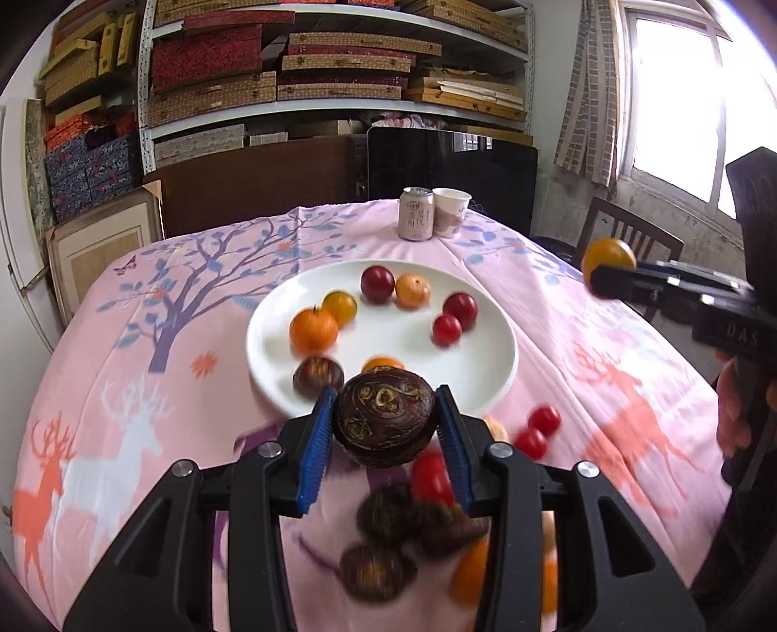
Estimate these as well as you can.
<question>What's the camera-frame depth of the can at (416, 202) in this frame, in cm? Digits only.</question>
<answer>48.9</answer>
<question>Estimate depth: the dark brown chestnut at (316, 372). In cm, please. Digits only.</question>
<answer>23.2</answer>
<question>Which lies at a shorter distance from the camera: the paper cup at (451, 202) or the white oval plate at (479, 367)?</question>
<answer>white oval plate</answer>
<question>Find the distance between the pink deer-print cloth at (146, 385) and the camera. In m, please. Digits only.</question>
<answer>0.233</answer>
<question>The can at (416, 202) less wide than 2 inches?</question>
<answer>No.</answer>
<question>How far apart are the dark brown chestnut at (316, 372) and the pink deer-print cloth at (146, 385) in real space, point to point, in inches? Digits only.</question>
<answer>7.7</answer>
